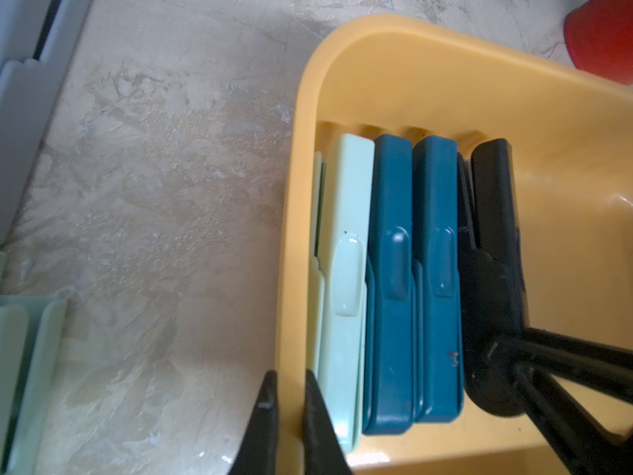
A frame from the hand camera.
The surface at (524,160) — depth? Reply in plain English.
It's roughly 19.8 cm from the lens.
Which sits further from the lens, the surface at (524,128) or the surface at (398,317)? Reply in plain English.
The surface at (524,128) is farther.
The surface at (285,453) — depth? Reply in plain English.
The surface at (285,453) sits about 7.5 cm away.
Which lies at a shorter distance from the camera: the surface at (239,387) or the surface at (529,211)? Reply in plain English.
The surface at (239,387).
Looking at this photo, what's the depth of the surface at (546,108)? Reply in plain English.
I'd say 15.6 cm.
